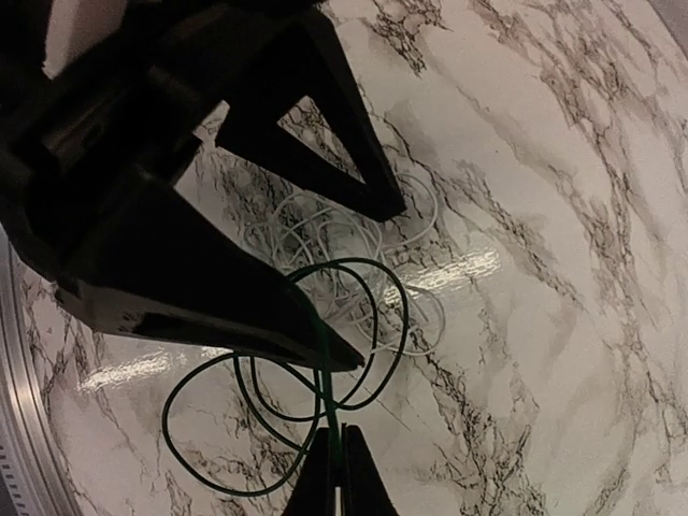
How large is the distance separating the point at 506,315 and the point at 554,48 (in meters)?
0.224

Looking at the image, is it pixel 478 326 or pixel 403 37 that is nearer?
pixel 478 326

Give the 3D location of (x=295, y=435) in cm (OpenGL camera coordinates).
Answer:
(-2.5, -11.4, -21.5)

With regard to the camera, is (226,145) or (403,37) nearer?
(226,145)

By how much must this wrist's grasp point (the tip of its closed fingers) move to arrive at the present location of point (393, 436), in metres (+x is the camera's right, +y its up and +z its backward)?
(0.035, -0.061, -0.116)

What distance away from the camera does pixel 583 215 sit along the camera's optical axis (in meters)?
0.218

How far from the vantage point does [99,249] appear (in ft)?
0.169

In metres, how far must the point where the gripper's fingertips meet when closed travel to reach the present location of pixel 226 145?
0.119

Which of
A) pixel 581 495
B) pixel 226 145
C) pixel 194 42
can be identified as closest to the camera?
pixel 194 42

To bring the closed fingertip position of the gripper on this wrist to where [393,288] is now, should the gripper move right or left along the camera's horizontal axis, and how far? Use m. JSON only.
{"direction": "right", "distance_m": 0.035}

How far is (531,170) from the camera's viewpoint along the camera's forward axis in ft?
0.742

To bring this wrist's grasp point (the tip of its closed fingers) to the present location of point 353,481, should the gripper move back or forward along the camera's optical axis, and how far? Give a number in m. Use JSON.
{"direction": "back", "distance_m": 0.027}

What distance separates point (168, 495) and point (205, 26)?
287 millimetres

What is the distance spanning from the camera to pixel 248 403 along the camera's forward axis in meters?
0.219

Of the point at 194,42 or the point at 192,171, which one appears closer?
the point at 194,42

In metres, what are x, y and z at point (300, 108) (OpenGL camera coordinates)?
(-0.025, 0.104, -0.248)

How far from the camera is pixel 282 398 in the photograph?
21.9cm

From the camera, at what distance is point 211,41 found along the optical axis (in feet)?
0.232

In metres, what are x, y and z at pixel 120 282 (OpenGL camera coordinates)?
(-0.036, -0.005, -0.055)

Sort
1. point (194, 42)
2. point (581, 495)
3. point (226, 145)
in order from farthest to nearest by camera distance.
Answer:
point (581, 495)
point (226, 145)
point (194, 42)

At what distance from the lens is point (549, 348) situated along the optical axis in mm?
208

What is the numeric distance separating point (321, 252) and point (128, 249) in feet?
0.582

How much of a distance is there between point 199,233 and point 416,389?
7.36 inches

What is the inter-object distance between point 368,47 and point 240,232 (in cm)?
16.8

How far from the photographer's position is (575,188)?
0.221 metres

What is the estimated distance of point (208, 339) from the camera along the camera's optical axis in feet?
0.320

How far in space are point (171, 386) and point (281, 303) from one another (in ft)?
0.637
